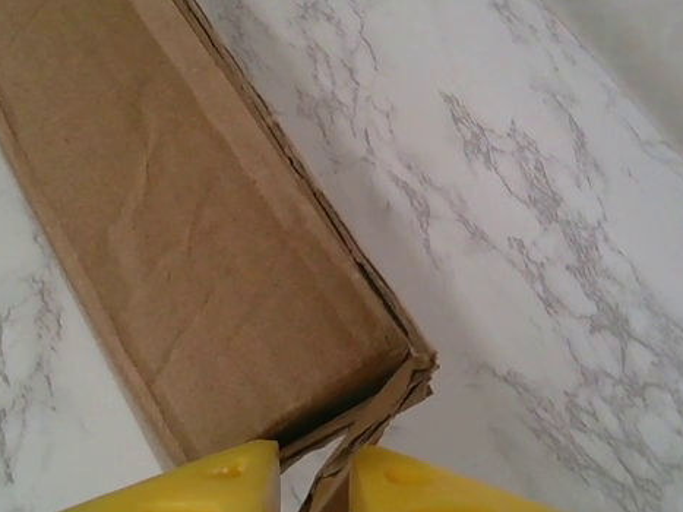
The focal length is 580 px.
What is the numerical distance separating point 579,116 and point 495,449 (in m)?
0.275

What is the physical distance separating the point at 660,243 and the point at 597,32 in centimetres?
20.5

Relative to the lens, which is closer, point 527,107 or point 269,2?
point 269,2

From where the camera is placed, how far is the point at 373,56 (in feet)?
1.318

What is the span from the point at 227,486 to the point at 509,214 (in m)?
0.329

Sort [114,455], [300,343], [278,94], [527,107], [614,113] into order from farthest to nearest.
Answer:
1. [614,113]
2. [527,107]
3. [278,94]
4. [114,455]
5. [300,343]

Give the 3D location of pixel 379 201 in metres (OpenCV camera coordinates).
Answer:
(0.022, -0.033, 0.343)

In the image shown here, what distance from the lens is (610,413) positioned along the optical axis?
0.327 meters

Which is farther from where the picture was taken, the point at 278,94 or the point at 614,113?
the point at 614,113

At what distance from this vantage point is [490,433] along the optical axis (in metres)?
0.297

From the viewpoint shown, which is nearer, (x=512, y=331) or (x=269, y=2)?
(x=512, y=331)

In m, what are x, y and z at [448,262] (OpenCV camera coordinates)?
(0.062, 0.004, 0.339)

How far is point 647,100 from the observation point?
0.482m

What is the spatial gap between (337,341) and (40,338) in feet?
0.646

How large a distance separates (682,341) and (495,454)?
16.4cm

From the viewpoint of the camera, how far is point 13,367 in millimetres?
237

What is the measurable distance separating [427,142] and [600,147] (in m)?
0.147

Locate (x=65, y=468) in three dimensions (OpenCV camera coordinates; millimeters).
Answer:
(-112, 86, 226)

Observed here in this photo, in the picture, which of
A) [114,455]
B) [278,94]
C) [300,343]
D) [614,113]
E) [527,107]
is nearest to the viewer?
[300,343]

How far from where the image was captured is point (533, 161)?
1.326 feet

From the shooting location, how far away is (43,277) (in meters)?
0.258

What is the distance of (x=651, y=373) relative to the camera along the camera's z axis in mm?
350

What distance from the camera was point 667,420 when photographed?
33.8cm
